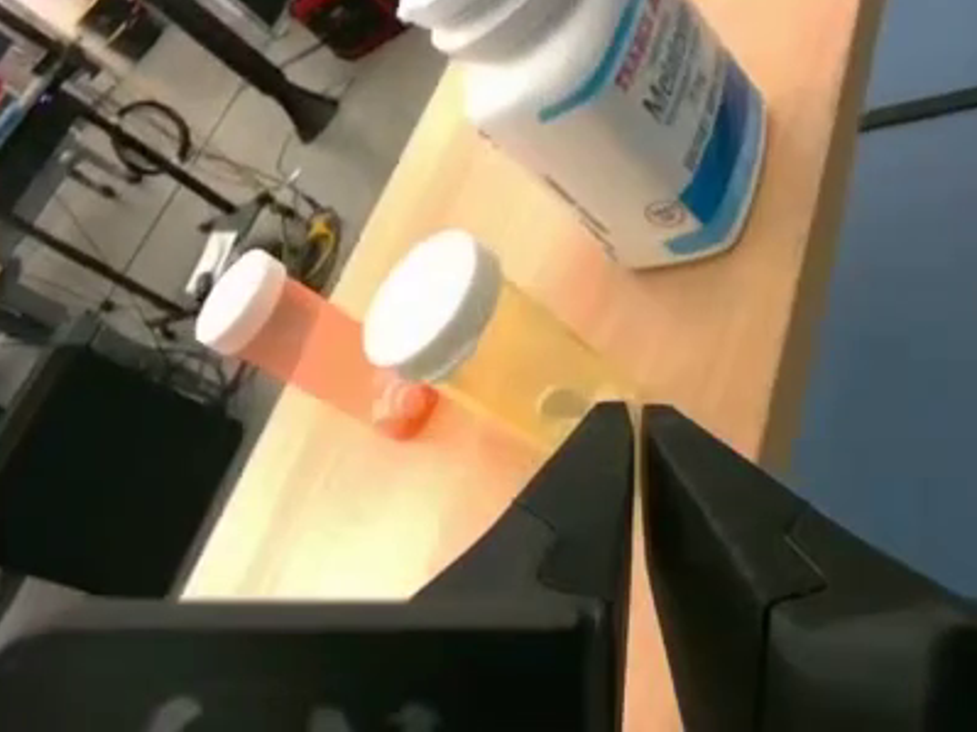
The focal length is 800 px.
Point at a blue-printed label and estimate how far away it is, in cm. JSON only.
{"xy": [674, 106], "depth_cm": 16.5}
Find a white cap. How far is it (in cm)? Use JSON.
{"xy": [241, 302], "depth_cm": 18.9}
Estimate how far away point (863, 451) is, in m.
0.29
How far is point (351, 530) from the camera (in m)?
0.22
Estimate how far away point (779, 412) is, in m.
0.16
